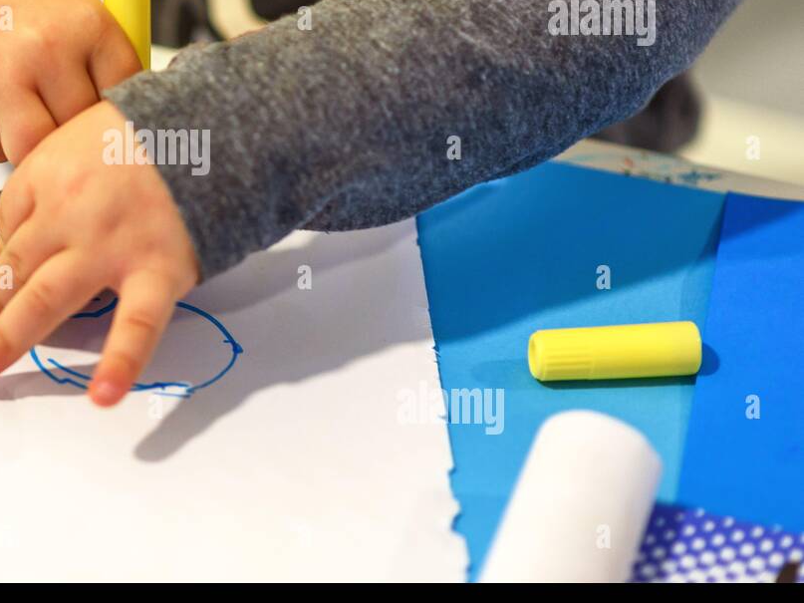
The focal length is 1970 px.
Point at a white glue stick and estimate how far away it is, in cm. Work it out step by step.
Location: (576, 503)
Opposite edges: (522, 581), (631, 427)
Span in the image = sqrt((631 - 522)^2 + (581 - 427)^2) = 189 px
Actual span: about 5.4 cm
Depth = focal length * actual span / span in the image = 1970 * 5.4 / 189 = 56.3 cm
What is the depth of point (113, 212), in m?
0.60
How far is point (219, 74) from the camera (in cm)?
61.1
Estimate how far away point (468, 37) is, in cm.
63.3
